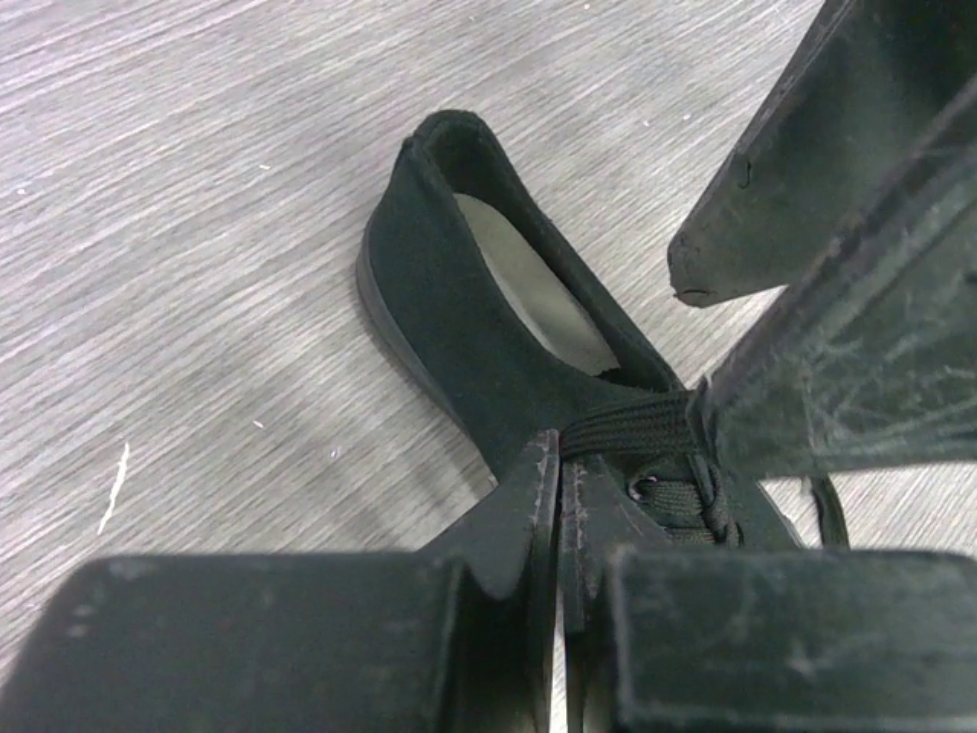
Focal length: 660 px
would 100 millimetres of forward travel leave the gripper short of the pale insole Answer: no
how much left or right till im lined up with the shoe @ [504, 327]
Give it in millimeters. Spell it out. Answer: left fourteen millimetres
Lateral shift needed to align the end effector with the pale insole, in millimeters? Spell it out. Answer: left four millimetres
